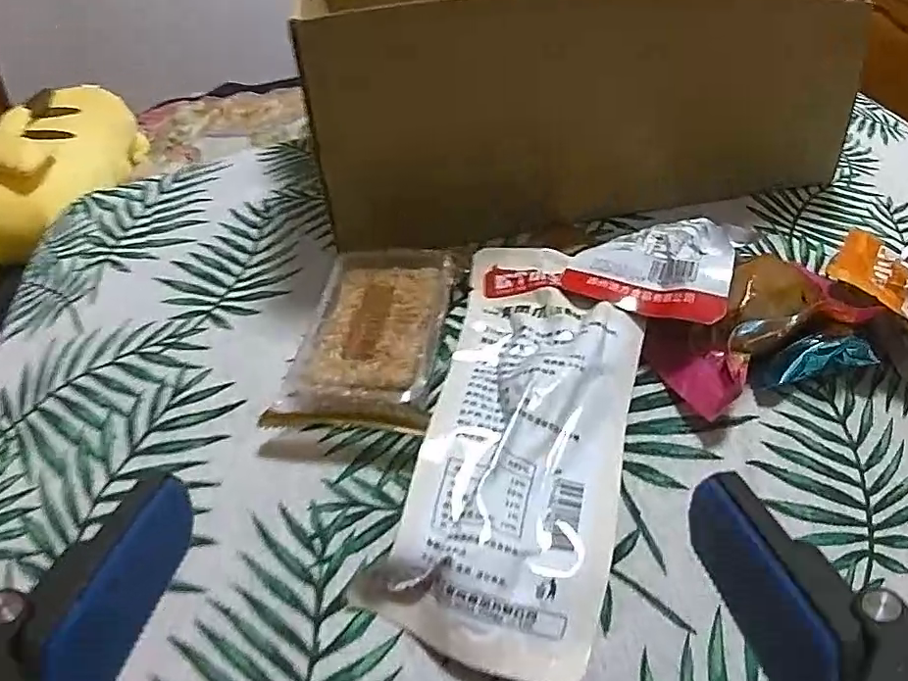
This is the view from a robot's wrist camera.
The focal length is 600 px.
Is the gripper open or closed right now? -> The gripper is open, with its two fingers spread wide apart.
How far from the camera would you say the brown bar pack near [374, 329] is (centimeters)? -> ~23 cm.
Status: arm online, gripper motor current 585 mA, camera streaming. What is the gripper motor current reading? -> 585 mA
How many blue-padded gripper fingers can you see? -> Two
Please work out how wide the white pouch near [518, 466] is. [centimeters] -> ~7 cm.
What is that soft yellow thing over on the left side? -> A yellow plush toy
